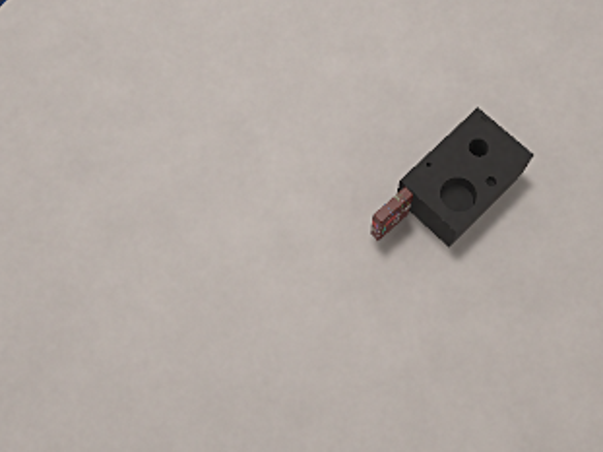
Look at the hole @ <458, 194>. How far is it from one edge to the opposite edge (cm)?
4.4
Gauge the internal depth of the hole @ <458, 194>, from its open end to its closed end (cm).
2.3
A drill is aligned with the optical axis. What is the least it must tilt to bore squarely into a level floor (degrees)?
18
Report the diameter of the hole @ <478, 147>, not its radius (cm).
2.4
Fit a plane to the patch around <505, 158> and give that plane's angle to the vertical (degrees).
90
